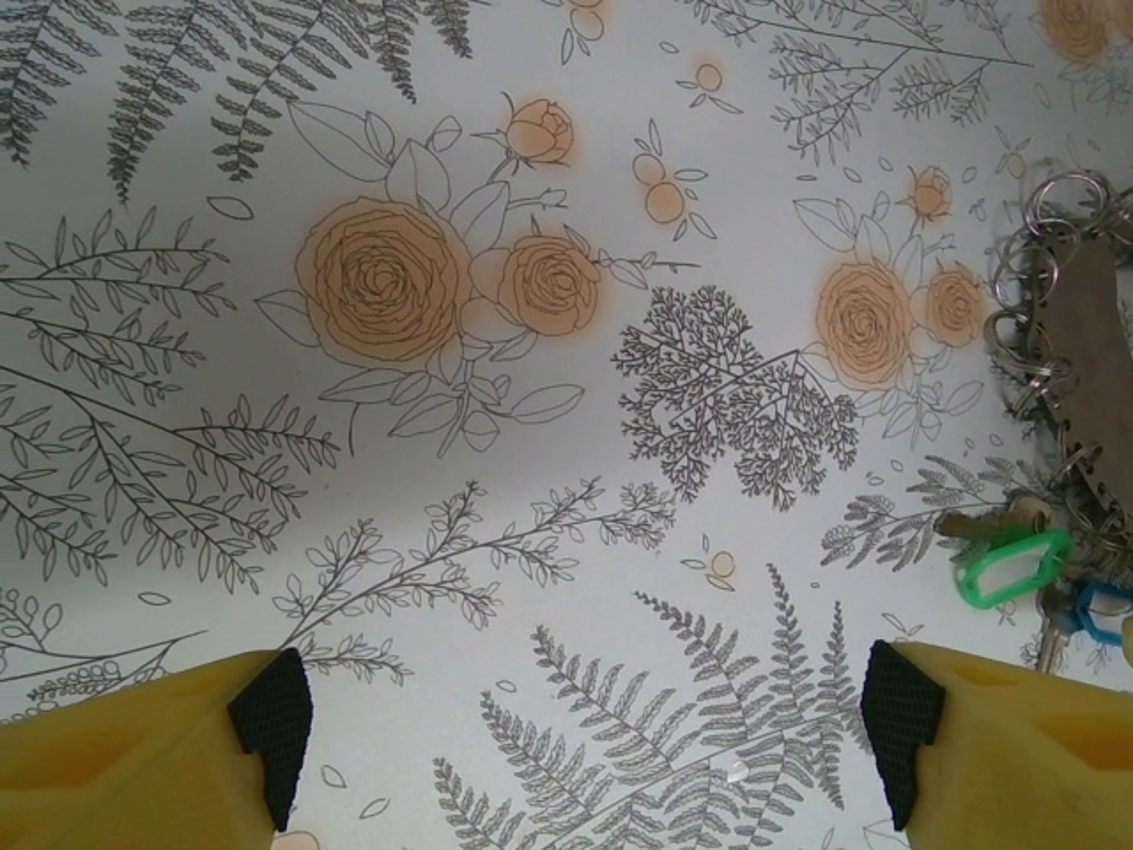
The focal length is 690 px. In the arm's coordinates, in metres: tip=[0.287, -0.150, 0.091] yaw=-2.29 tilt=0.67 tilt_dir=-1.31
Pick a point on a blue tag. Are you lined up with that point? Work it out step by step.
Blue tag: pixel (1107, 611)
Spot straight below the gripper: (454, 599)
Gap right in the picture ≈ 0.243 m
Gap up in the picture ≈ -0.024 m
Picture right, in the arm's axes = (cos(yaw), sin(yaw)) = (cos(-2.29), sin(-2.29)) = (-0.659, -0.752)
Picture up, in the arm's axes = (-sin(yaw), cos(yaw)) = (0.752, -0.659)
Move = gap right * picture right + gap up * picture up = 0.243 * (-0.659, -0.752) + (-0.024) * (0.752, -0.659) = (-0.178, -0.167) m
Goal = tip + move = (0.287, -0.150) + (-0.178, -0.167) = (0.109, -0.317) m
Distance to move = sqrt((-0.178)^2 + (-0.167)^2) = 0.244 m
Lined up (within 0.02 m)? 0.244 >= 0.02, so no
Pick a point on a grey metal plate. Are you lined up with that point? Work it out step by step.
Grey metal plate: pixel (1082, 381)
Spot straight below the gripper: (454, 599)
Gap right in the picture ≈ 0.234 m
Gap up in the picture ≈ 0.061 m
Picture right, in the arm's axes = (cos(yaw), sin(yaw)) = (cos(-2.29), sin(-2.29)) = (-0.659, -0.752)
Picture up, in the arm's axes = (-sin(yaw), cos(yaw)) = (0.752, -0.659)
Move = gap right * picture right + gap up * picture up = 0.234 * (-0.659, -0.752) + 0.061 * (0.752, -0.659) = (-0.108, -0.216) m
Goal = tip + move = (0.287, -0.150) + (-0.108, -0.216) = (0.179, -0.366) m
Distance to move = sqrt((-0.108)^2 + (-0.216)^2) = 0.241 m
Lined up (within 0.02 m)? 0.241 >= 0.02, so no
